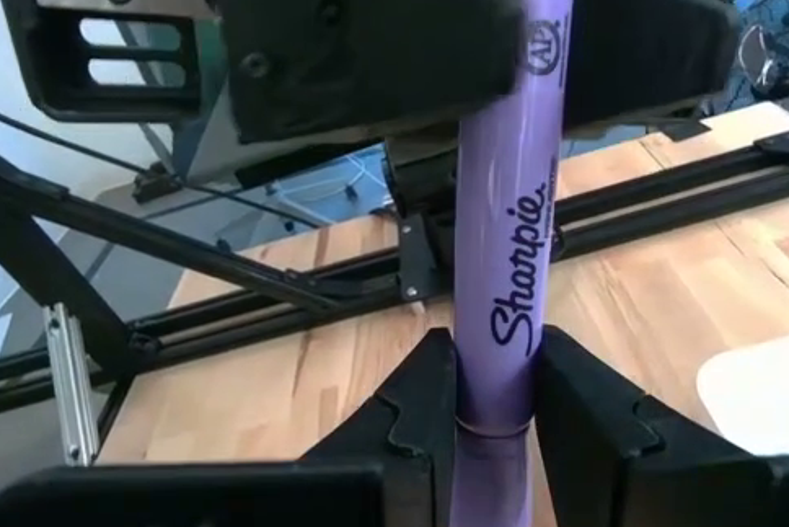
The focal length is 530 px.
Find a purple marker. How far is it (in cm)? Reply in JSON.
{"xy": [511, 134], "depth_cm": 7.7}
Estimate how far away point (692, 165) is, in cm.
55.7
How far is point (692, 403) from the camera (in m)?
0.365
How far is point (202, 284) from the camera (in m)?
0.644
